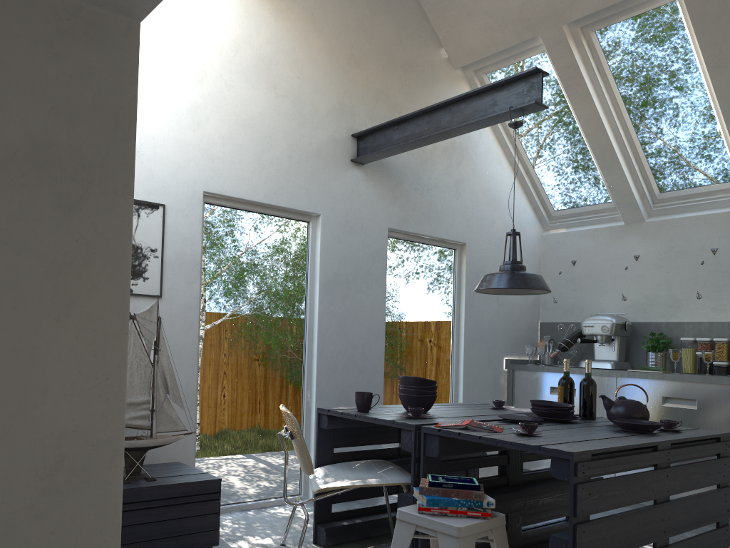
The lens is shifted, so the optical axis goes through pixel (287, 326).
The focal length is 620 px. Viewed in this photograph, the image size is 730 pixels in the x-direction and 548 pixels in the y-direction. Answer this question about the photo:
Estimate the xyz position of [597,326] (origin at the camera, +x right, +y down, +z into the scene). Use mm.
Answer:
(2679, -7, 5404)

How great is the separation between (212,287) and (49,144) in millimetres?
2456

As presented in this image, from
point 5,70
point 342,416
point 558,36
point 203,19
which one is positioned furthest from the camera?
point 558,36

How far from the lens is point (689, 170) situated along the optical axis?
5.10 metres

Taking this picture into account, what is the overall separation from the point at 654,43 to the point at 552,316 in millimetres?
2533

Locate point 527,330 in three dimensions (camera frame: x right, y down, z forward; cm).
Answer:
(237, 3, 615)

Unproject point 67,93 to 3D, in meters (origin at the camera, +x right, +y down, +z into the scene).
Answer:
(-0.62, -0.67, 1.78)

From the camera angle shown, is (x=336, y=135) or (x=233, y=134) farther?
(x=336, y=135)

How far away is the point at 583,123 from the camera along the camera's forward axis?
5.17 m

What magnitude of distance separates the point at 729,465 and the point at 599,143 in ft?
9.93

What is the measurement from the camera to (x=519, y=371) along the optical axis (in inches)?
229

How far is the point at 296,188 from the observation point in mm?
4495

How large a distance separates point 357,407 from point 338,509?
1.23 meters

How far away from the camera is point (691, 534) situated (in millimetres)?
4172

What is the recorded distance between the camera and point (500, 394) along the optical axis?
5.89 meters

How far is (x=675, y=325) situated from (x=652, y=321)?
0.19 metres

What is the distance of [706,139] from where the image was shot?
4844 millimetres

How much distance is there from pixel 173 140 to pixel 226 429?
192 cm

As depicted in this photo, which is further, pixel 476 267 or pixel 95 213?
pixel 476 267

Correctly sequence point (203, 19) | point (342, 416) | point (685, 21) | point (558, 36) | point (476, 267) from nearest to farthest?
point (342, 416)
point (203, 19)
point (685, 21)
point (558, 36)
point (476, 267)

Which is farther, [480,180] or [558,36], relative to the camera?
[480,180]

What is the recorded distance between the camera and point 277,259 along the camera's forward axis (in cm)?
451

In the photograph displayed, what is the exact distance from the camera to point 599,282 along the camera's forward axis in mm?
5799
